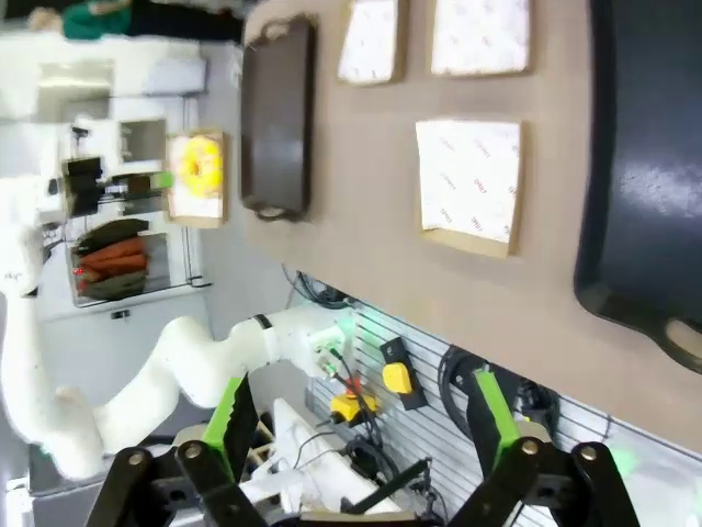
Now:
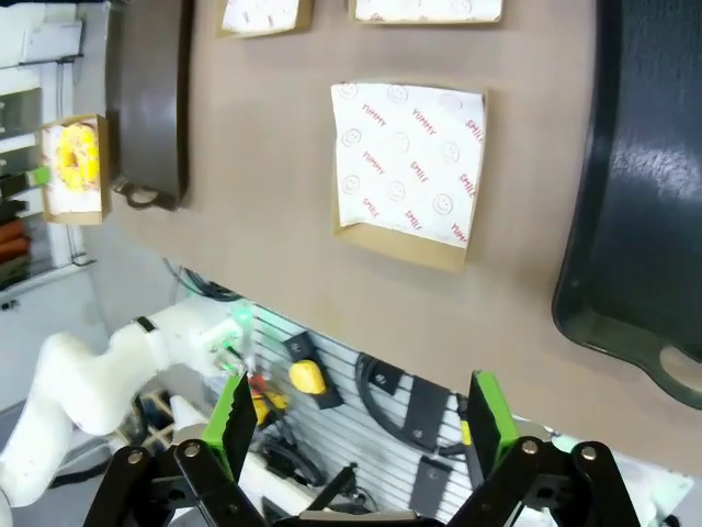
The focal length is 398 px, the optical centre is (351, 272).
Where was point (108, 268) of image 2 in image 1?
[222, 290]
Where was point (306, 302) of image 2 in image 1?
[397, 296]
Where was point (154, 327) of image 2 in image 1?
[270, 324]
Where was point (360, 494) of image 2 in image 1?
[430, 496]
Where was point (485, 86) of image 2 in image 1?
[520, 119]
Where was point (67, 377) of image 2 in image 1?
[187, 351]
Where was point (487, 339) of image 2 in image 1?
[532, 321]
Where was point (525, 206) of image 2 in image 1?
[556, 209]
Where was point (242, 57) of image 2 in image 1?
[354, 102]
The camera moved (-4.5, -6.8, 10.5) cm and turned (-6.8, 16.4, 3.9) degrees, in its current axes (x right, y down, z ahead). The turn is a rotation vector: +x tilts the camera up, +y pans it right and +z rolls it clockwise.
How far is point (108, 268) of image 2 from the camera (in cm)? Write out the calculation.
Same point in image 1: (222, 290)
Lens distortion: too large to triangulate
Estimated depth ≈ 307.4 cm
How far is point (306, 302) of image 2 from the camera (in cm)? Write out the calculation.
Same point in image 1: (397, 296)
Lens distortion: small
Corrected for the turn = (397, 296) rotated by (6.8, -16.4, -3.9) degrees = (282, 249)
Shift in y = 249 - 302 = -53 px
Pixels from centre = 249 - 272 = -23 px
Depth = (focal length * move down - pixels from centre * move ahead) / shift = (398 * (-6.8) - (-23) * 10.5) / (-53) = (-2706.4 - (-241.5)) / (-53) = -2464.9 / (-53) = 46.5 cm
